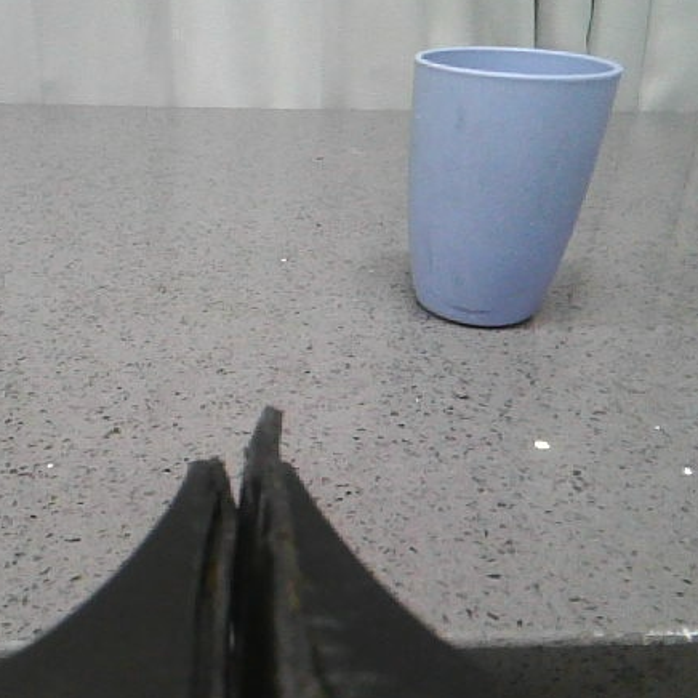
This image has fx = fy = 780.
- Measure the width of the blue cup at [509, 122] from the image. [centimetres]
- 6.7 cm.
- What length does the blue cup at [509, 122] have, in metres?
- 0.120 m.
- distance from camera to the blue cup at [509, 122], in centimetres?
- 28.6 cm.
